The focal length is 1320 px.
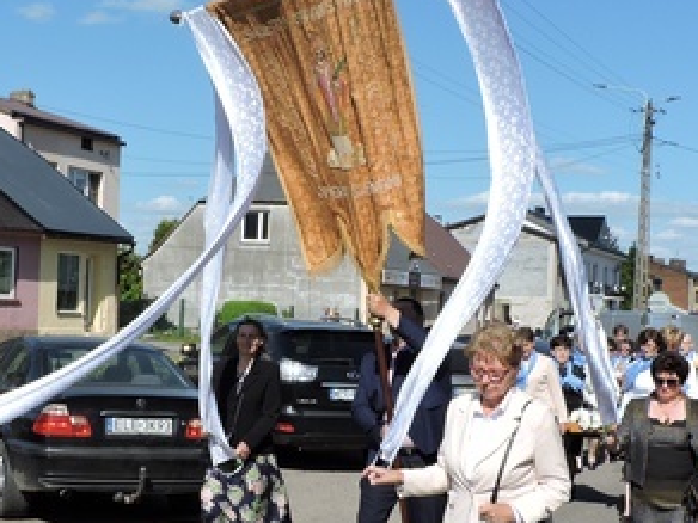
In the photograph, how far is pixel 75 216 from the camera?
1412 inches

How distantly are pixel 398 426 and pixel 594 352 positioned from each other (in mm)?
1134

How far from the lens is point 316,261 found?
6838 millimetres

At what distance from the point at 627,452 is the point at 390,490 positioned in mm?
1617

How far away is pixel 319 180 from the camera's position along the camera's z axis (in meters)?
6.70

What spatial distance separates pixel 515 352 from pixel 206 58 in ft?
9.19

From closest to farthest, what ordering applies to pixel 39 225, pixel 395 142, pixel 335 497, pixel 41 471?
pixel 395 142 < pixel 41 471 < pixel 335 497 < pixel 39 225

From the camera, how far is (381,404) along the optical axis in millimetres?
7434

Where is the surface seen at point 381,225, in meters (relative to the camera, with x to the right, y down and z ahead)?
(0.16, -0.18, 6.55)

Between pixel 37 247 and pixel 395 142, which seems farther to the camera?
pixel 37 247

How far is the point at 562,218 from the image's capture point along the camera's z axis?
261 inches

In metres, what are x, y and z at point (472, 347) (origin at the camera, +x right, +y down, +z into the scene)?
(0.48, 0.33, 5.11)

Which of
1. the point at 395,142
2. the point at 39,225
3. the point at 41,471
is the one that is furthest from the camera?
the point at 39,225

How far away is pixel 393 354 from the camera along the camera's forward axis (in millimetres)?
7321

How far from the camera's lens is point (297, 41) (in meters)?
6.66

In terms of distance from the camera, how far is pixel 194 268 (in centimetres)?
718

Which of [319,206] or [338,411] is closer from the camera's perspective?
[319,206]

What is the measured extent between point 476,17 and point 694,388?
6.32 m

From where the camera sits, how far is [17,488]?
998 cm

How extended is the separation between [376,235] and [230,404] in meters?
1.94

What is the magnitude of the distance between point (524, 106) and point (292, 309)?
4293cm

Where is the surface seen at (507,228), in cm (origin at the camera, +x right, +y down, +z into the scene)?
(72, -15, 603)

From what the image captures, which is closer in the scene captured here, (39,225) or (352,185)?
(352,185)
